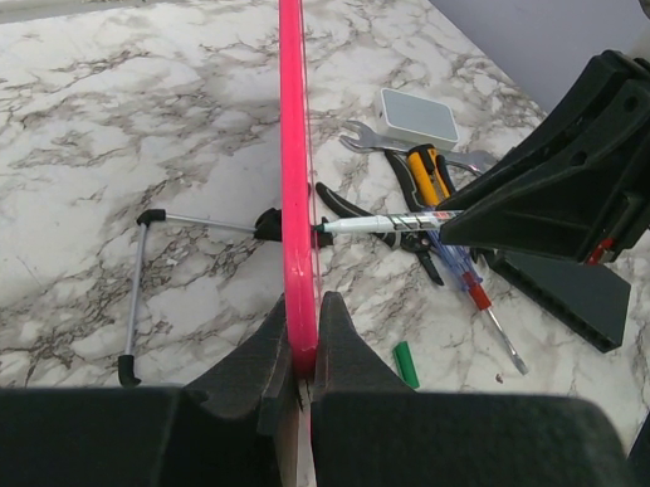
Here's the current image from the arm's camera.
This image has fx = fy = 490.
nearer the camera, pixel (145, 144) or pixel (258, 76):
pixel (145, 144)
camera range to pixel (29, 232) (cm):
38.3
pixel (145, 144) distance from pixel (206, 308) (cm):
17.6
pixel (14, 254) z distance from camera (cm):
37.0
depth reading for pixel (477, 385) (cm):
45.5
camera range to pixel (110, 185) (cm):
43.0
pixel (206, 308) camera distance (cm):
40.2
